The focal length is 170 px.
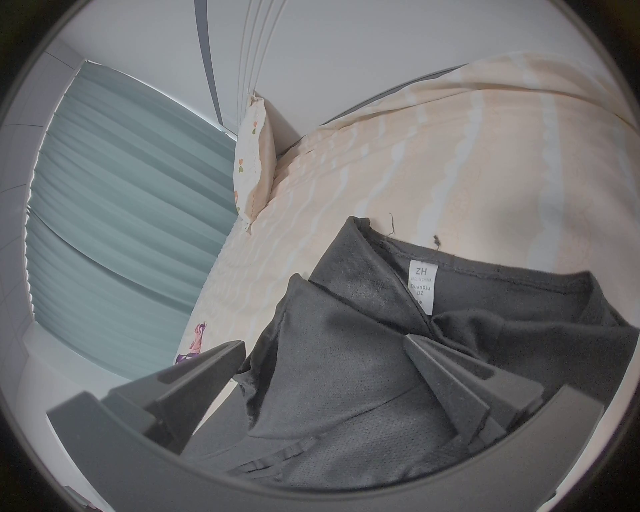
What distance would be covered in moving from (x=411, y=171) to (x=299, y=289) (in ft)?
0.513

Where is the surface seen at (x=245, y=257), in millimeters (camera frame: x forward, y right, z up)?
(439, -197, -3)

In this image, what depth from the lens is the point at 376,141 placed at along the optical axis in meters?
0.213

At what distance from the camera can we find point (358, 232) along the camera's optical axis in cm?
12.8

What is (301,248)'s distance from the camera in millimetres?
232

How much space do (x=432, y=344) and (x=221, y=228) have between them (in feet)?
5.310

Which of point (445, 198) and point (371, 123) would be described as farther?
point (371, 123)

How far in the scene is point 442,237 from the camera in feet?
0.322

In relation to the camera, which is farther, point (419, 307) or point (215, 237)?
point (215, 237)

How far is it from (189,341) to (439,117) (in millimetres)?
1171

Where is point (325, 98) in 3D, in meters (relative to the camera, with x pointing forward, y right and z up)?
(0.291, 0.015, 0.342)

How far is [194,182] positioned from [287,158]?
107.7 centimetres

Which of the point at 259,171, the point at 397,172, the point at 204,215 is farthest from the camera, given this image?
the point at 204,215

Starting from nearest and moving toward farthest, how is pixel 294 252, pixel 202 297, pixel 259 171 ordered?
pixel 294 252 → pixel 259 171 → pixel 202 297

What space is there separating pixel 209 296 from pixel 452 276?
82.5cm

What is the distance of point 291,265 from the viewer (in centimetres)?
22.9

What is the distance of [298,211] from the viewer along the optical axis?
304 millimetres

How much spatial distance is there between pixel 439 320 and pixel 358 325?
0.156 ft

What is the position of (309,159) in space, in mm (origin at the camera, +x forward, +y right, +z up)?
(415, -25, 251)

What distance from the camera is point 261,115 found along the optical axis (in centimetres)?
40.9

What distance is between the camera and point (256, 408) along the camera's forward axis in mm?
131

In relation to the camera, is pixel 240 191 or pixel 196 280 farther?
pixel 196 280

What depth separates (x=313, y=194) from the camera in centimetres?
28.7
